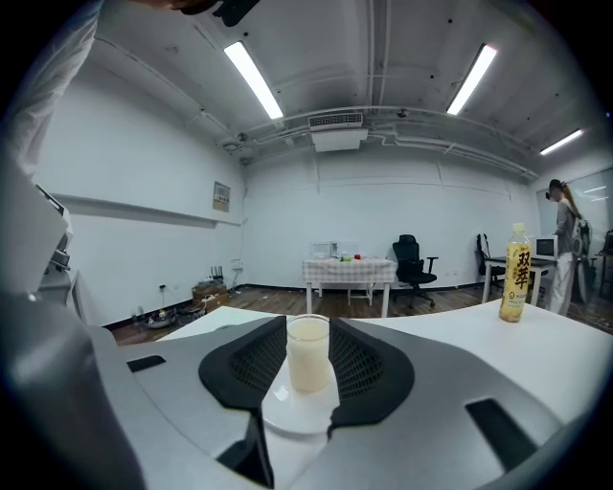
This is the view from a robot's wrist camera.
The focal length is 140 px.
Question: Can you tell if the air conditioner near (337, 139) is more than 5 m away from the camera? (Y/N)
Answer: N

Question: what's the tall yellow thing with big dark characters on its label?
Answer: It's a plastic drink bottle.

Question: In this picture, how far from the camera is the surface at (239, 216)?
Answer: about 2.92 m

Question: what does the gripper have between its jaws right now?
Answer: a clear cup of pale, milky liquid

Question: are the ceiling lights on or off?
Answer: The ceiling lights are on.

